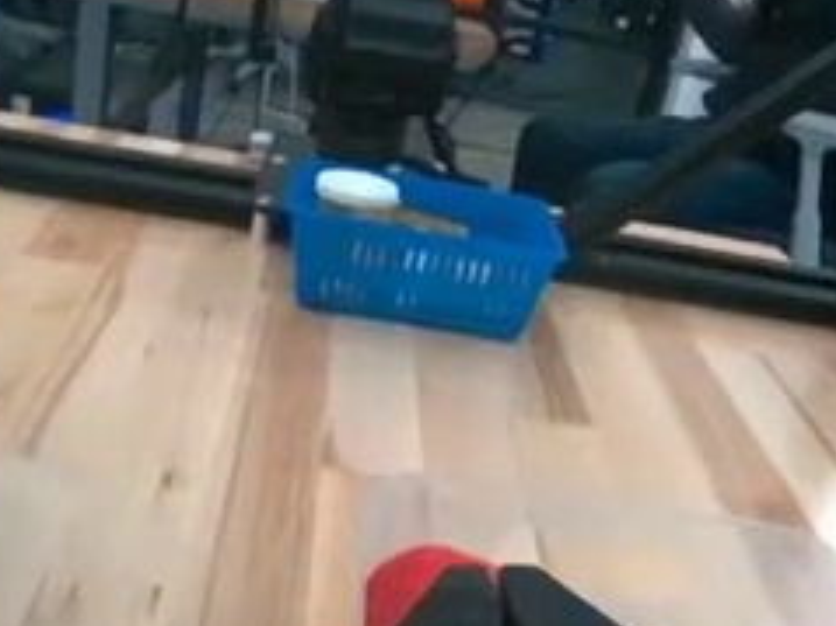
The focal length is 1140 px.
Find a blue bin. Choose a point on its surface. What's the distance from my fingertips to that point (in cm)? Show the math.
Where the fingertips would meet: pixel (507, 619), depth ≈ 11.0 cm
Blue bin: pixel (390, 271), depth ≈ 61.9 cm
Forward = object depth - fingertip depth = 61.9 - 11.0 = 50.9 cm
Right of the fingertips ≈ -1.7 cm
Down from the fingertips ≈ -10.1 cm
Distance = sqrt(forward^2 + right^2 + down^2) = sqrt(50.9^2 + (-1.7)^2 + (-10.1)^2) = 51.9 cm
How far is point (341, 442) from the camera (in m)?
0.496
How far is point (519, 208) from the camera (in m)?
0.693
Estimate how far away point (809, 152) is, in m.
2.273
